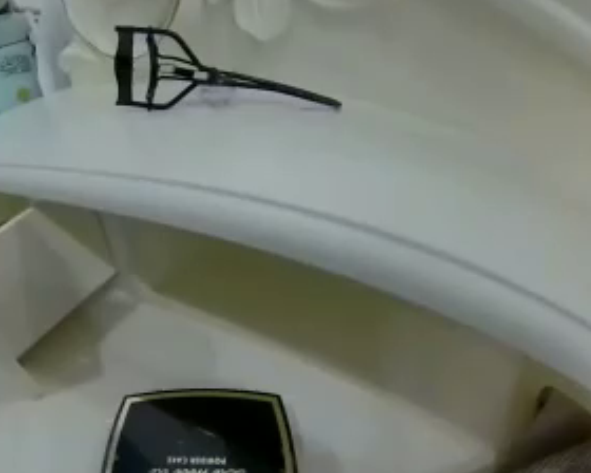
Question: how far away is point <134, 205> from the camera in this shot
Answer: 8.3 cm

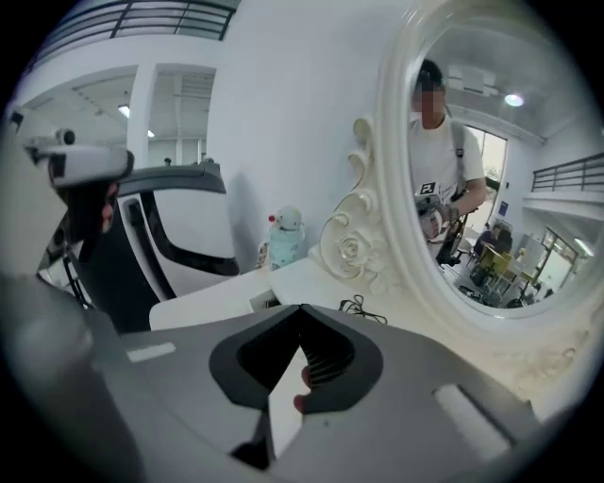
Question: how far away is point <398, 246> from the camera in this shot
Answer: 20.1 cm

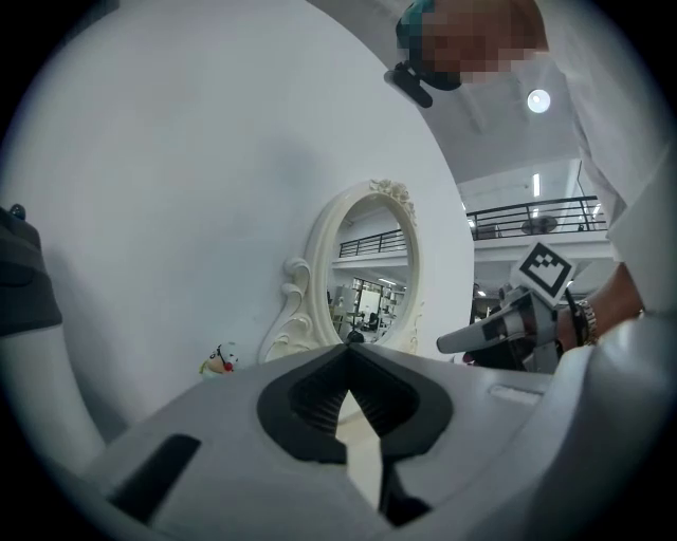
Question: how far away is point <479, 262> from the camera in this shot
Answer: 284.4 cm

